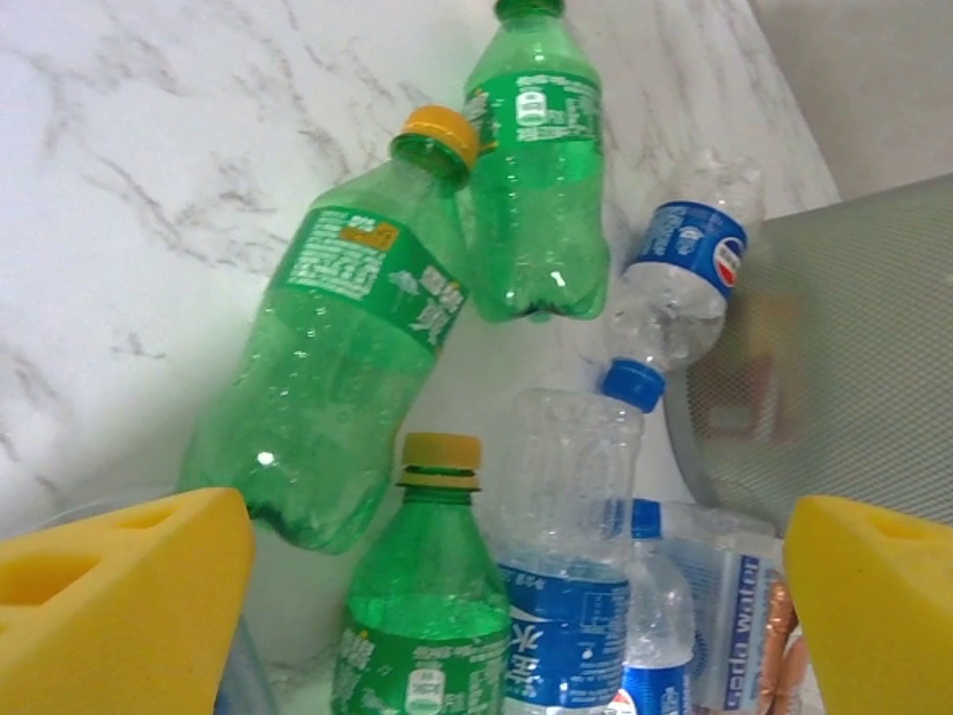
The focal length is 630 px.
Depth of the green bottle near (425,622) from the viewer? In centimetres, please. 20.4 cm
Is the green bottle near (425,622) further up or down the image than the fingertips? down
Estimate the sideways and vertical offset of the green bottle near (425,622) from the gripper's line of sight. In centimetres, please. left by 3.0 cm, down by 11.2 cm
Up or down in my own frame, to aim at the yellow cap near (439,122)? up
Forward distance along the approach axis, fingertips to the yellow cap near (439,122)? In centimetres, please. 17.0 cm
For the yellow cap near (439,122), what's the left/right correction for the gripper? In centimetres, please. left by 3.0 cm
